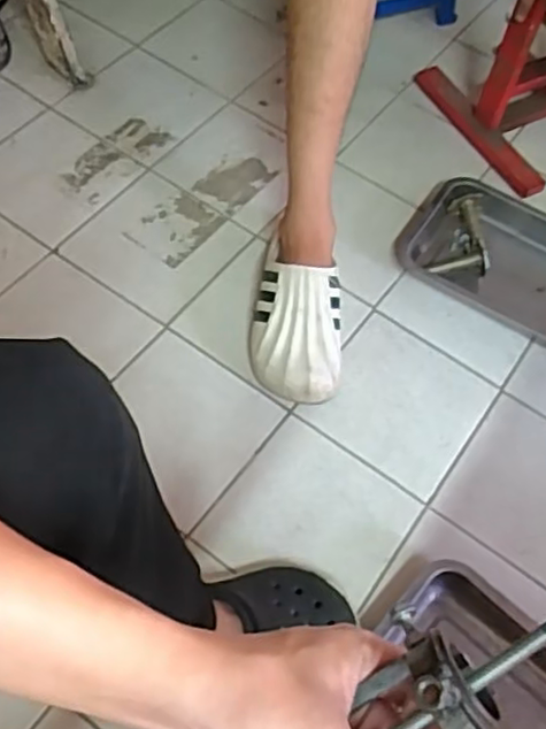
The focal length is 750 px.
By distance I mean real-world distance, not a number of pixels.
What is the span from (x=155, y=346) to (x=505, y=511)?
18.53 inches

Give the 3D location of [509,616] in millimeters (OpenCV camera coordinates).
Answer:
(247, 263, 780)

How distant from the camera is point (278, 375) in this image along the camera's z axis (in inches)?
34.87

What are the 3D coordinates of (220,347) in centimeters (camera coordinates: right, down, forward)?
(-6.7, -2.1, 95.7)

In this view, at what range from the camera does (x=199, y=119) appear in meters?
1.145

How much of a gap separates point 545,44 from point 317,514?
791 mm

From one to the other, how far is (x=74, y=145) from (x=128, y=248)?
0.206m

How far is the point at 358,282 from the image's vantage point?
1010 millimetres

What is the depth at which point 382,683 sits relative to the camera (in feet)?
1.093

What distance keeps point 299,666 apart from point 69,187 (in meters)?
0.892

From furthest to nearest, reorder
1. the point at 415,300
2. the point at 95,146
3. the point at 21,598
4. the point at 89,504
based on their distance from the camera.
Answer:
the point at 95,146
the point at 415,300
the point at 89,504
the point at 21,598

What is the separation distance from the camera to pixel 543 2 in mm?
926

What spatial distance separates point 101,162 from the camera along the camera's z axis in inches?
43.19

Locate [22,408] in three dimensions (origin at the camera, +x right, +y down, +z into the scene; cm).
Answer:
(-11.7, 2.1, 35.6)

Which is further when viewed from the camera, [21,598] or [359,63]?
[359,63]

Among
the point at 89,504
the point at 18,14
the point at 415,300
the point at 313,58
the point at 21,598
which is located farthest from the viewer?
the point at 18,14

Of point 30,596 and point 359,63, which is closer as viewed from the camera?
point 30,596

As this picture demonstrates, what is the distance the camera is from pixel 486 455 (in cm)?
89.9

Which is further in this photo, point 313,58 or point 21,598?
point 313,58

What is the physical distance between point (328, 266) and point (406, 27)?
0.588 m

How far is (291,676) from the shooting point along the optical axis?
0.993 ft

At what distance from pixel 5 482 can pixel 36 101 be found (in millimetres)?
945

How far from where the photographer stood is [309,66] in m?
0.804
